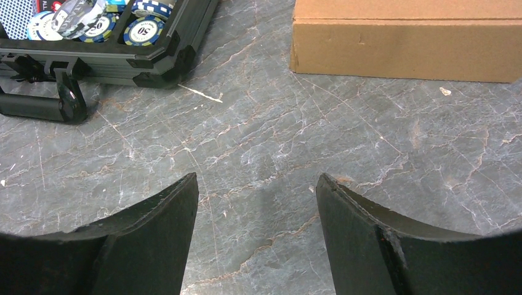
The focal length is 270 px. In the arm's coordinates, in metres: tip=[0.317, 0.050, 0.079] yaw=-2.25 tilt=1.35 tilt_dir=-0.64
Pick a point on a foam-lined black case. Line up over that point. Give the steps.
Foam-lined black case: pixel (64, 61)
Spot straight below the gripper: (273, 208)
Offset right in the picture ~ -0.187 m
Offset up in the picture ~ 0.132 m
Picture right, in the arm's axes = (cos(yaw), sin(yaw)) = (cos(-2.25), sin(-2.25)) = (-0.628, -0.778)
Picture up, in the arm's axes = (-sin(yaw), cos(yaw)) = (0.778, -0.628)
Move = offset right * picture right + offset up * picture up = -0.187 * (-0.628, -0.778) + 0.132 * (0.778, -0.628) = (0.220, 0.063) m
Target = tip + move = (0.317, 0.050) + (0.220, 0.063) = (0.537, 0.113) m
Length of the move = sqrt(0.220**2 + 0.063**2) = 0.229 m
Lined up before moving (within 0.02 m)? 0.229 >= 0.02, so no
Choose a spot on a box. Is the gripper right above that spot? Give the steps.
Box: pixel (419, 39)
Spot straight below the gripper: (273, 208)
Offset right in the picture ~ 0.120 m
Offset up in the picture ~ 0.111 m
Picture right, in the arm's axes = (cos(yaw), sin(yaw)) = (cos(-2.25), sin(-2.25)) = (-0.628, -0.778)
Picture up, in the arm's axes = (-sin(yaw), cos(yaw)) = (0.778, -0.628)
Move = offset right * picture right + offset up * picture up = 0.120 * (-0.628, -0.778) + 0.111 * (0.778, -0.628) = (0.011, -0.163) m
Target = tip + move = (0.317, 0.050) + (0.011, -0.163) = (0.328, -0.113) m
Length of the move = sqrt(0.011**2 + (-0.163)**2) = 0.163 m
Lined up (within 0.02 m)? 0.163 >= 0.02, so no
